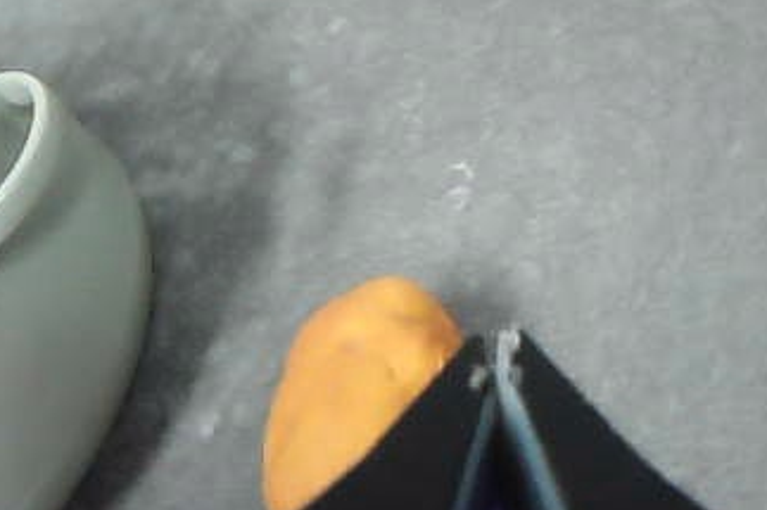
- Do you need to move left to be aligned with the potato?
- yep
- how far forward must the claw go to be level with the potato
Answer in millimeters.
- Something like 140 mm.
